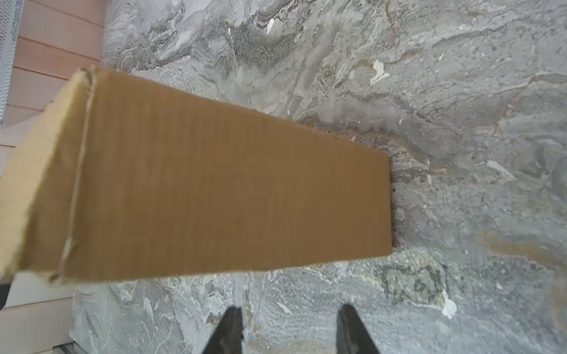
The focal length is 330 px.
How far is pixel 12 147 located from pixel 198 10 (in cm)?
46.6

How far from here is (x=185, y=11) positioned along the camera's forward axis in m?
0.382

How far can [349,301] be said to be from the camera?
20.2 centimetres

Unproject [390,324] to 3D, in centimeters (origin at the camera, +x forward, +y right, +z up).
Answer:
(18.4, 5.7, -7.2)

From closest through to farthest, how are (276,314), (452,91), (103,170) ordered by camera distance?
1. (103,170)
2. (452,91)
3. (276,314)

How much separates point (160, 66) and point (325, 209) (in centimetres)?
35.9

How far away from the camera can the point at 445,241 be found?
0.165 metres

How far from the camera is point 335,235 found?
0.149 meters

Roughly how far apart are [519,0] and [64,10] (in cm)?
78.5

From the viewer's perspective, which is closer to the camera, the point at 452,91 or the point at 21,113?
the point at 452,91

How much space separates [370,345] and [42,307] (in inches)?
28.86

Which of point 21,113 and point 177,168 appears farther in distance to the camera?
point 21,113

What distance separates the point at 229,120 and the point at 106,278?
5.5 cm

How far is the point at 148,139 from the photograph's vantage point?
94 millimetres

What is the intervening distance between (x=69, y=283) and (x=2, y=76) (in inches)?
22.24

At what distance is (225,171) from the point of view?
0.111 meters

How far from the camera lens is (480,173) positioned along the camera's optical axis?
0.507 ft

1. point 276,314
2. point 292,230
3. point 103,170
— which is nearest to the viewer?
point 103,170

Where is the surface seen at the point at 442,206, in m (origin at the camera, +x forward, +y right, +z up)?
(0.167, 0.080, -0.013)

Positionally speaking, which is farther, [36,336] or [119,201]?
[36,336]

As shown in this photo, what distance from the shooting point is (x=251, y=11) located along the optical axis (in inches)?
11.42

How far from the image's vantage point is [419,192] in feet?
0.573

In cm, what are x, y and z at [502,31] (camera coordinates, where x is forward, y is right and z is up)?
(14.9, 10.4, 6.5)
